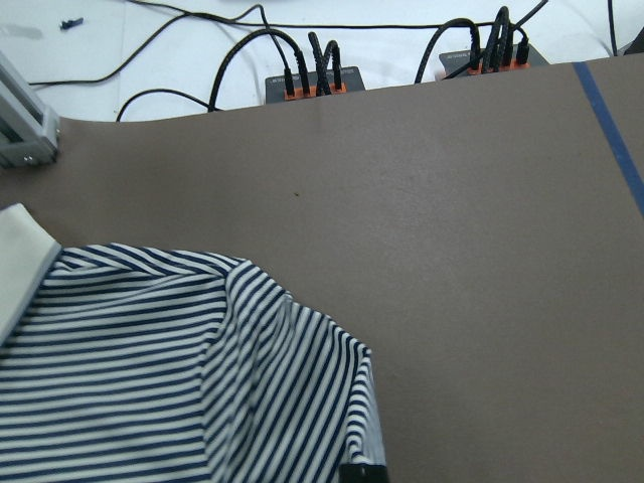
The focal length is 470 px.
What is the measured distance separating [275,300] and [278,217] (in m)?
0.058

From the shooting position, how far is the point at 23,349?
262 millimetres

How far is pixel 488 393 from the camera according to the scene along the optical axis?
0.246 metres

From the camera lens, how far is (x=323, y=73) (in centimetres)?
40.9

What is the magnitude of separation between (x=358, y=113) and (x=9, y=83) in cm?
21.8

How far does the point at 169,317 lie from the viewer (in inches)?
10.56

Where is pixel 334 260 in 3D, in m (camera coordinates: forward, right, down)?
(0.283, 0.007, 0.012)

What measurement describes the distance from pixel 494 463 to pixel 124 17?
1.888ft

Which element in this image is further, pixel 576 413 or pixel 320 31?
pixel 320 31

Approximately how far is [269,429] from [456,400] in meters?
0.099

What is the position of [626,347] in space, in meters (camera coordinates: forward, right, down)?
(0.253, 0.166, 0.059)

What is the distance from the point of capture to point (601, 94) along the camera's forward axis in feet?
1.077

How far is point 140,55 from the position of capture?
20.12 inches

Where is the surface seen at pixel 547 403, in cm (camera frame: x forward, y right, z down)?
(24.3, 11.7, 8.5)

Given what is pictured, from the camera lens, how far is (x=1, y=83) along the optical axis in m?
0.264

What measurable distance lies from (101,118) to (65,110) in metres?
0.042

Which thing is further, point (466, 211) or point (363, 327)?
point (466, 211)

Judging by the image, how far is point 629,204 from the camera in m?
0.291

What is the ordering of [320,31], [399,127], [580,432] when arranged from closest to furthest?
[580,432] → [399,127] → [320,31]

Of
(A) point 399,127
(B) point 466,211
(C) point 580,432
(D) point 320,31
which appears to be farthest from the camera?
(D) point 320,31

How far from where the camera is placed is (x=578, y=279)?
27.1 centimetres

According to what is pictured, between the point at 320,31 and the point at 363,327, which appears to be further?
the point at 320,31

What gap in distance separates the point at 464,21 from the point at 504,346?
28.8 centimetres
